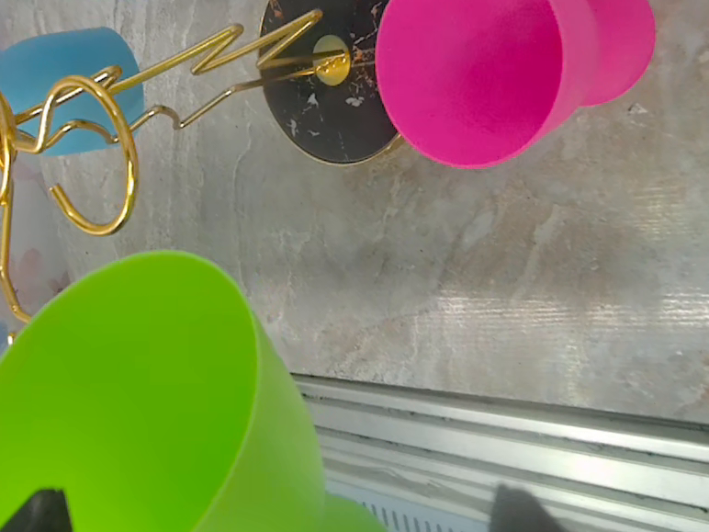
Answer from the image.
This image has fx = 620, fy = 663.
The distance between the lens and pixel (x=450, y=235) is 48 cm.
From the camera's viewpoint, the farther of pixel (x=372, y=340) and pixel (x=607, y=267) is pixel (x=372, y=340).
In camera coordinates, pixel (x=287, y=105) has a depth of 50 cm.
